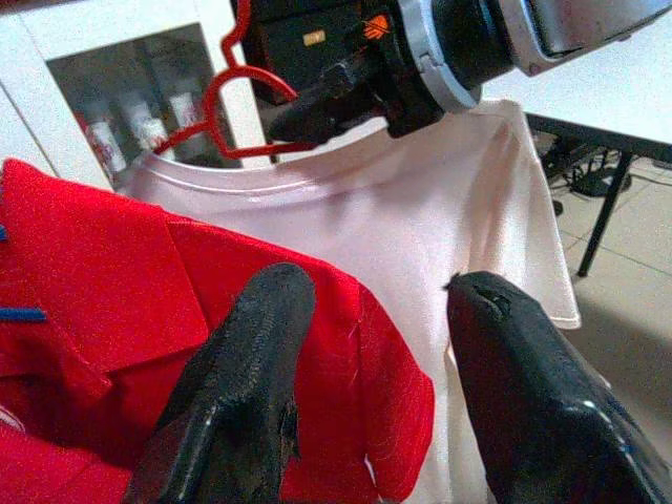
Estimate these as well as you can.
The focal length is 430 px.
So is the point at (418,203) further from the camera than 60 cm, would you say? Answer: No
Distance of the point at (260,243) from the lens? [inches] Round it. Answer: 7 in
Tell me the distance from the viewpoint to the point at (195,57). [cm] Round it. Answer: 73 cm
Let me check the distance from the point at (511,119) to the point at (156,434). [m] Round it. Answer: 0.25 m
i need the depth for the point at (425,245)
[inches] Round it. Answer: 12 in
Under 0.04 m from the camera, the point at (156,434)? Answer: No
